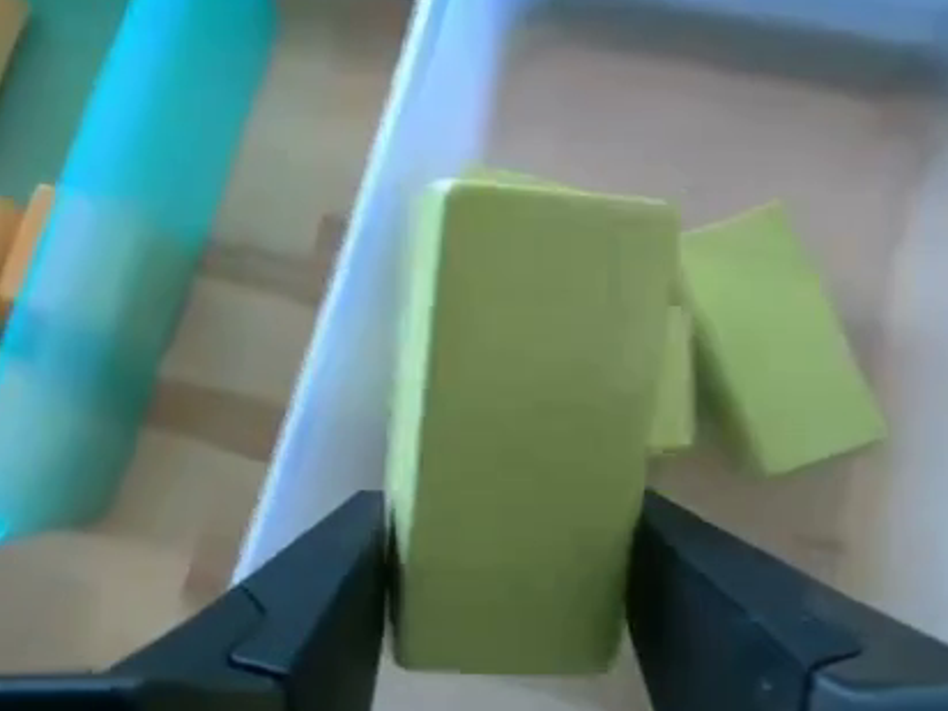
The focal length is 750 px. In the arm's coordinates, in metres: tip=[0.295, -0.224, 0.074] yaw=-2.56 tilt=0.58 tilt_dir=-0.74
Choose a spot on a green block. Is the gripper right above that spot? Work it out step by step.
Green block: pixel (544, 272)
Spot straight below the gripper: (511, 519)
Error right in the image ≈ 0.006 m
Error up in the image ≈ 0.026 m
Image right, in the arm's axes = (cos(yaw), sin(yaw)) = (cos(-2.56), sin(-2.56)) = (-0.836, -0.549)
Image up, in the arm's axes = (-sin(yaw), cos(yaw)) = (0.549, -0.836)
Move = error right · image right + error up · image up = 0.006 · (-0.836, -0.549) + 0.026 · (0.549, -0.836) = (0.009, -0.025) m
Target = tip + move = (0.295, -0.224) + (0.009, -0.025) = (0.304, -0.249) m
Length of the move = √(0.009² + (-0.025)²) = 0.027 m
Lined up (within 0.02 m)? 0.027 ≥ 0.02, so no
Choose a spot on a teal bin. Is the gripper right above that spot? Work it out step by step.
Teal bin: pixel (134, 77)
Spot straight below the gripper: (511, 519)
Error right in the image ≈ -0.080 m
Error up in the image ≈ 0.093 m
Image right, in the arm's axes = (cos(yaw), sin(yaw)) = (cos(-2.56), sin(-2.56)) = (-0.836, -0.549)
Image up, in the arm's axes = (-sin(yaw), cos(yaw)) = (0.549, -0.836)
Move = error right · image right + error up · image up = -0.080 · (-0.836, -0.549) + 0.093 · (0.549, -0.836) = (0.118, -0.034) m
Target = tip + move = (0.295, -0.224) + (0.118, -0.034) = (0.413, -0.258) m
Length of the move = √(0.118² + (-0.034)²) = 0.123 m
Lined up (within 0.02 m)? 0.123 ≥ 0.02, so no
